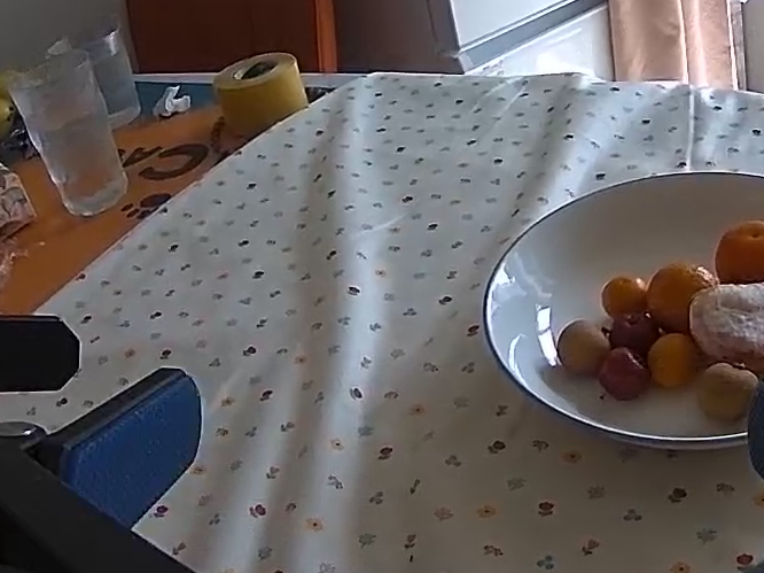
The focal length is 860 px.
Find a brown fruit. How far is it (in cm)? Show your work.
Pixel: (671, 292)
Endpoints: (657, 323), (694, 264)
Apparent size = √((694 − 657)² + (323 − 264)²) = 70 px
True size ≈ 3.4 cm
Depth = focal length × true size / apparent size = 860 × 3.4 / 70 = 41.8 cm
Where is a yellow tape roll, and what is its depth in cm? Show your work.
Pixel: (263, 90)
Endpoints: (220, 108), (301, 81)
Apparent size = √((301 − 220)² + (108 − 81)²) = 85 px
True size ≈ 8.0 cm
Depth = focal length × true size / apparent size = 860 × 8.0 / 85 = 80.9 cm
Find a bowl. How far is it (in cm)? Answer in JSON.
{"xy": [550, 276], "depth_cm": 46.0}
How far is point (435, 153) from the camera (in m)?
0.659
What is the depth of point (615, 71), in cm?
149.6
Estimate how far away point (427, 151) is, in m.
0.667
